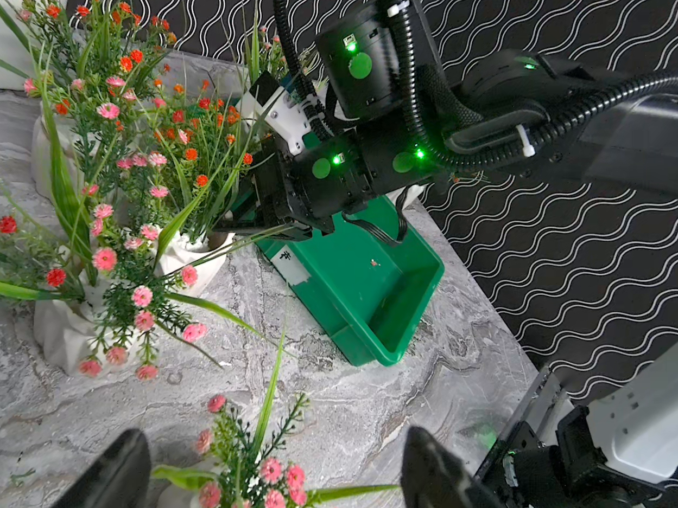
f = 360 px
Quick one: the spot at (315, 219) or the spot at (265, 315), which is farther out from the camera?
The spot at (265, 315)
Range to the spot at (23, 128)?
32.4 cm
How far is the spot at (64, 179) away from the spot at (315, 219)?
18.1 cm
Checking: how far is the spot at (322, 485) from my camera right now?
35.4 cm
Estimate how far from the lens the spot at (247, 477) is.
16.7 cm
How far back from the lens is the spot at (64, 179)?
19.4 cm
